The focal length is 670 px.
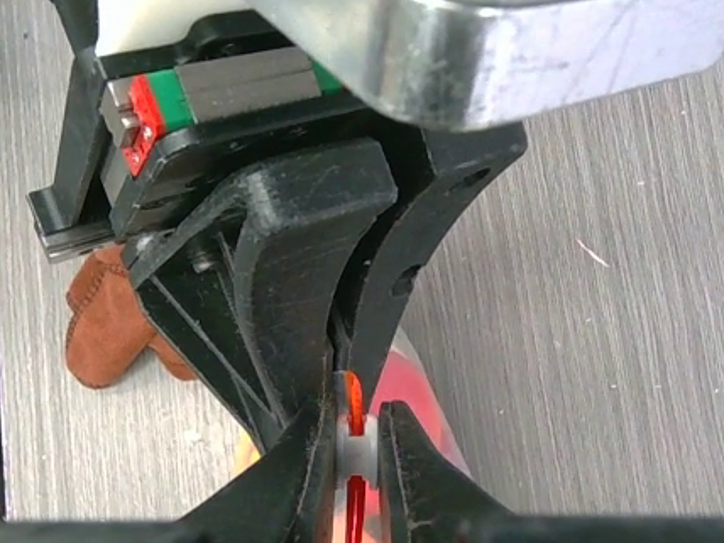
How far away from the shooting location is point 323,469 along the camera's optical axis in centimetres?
10.2

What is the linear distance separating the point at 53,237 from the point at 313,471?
0.309 ft

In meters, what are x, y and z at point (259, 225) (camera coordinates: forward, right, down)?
(0.093, -0.014, -0.006)

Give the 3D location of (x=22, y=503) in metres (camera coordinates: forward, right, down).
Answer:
(0.388, -0.205, 0.139)

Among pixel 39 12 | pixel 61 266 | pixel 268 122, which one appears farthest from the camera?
pixel 39 12

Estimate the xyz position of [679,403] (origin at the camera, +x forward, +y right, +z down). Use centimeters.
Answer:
(39.6, 19.3, 8.0)

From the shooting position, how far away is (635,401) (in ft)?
1.30

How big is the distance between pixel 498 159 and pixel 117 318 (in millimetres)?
311

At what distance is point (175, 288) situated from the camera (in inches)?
6.24

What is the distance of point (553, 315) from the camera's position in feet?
1.34

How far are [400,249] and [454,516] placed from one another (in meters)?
0.06

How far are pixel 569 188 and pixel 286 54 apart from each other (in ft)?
1.17

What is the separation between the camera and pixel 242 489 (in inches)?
3.49

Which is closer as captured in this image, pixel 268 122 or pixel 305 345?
pixel 268 122

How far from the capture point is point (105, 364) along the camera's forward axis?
381 millimetres

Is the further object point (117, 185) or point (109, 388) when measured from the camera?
point (109, 388)

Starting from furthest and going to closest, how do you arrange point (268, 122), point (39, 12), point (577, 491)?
point (39, 12) → point (577, 491) → point (268, 122)

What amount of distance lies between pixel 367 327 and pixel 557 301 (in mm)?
289

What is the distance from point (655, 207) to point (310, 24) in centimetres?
40.2

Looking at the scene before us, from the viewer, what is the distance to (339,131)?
102mm

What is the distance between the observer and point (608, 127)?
1.416 feet

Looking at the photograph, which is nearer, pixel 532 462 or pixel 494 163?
pixel 494 163

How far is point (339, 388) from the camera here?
147mm
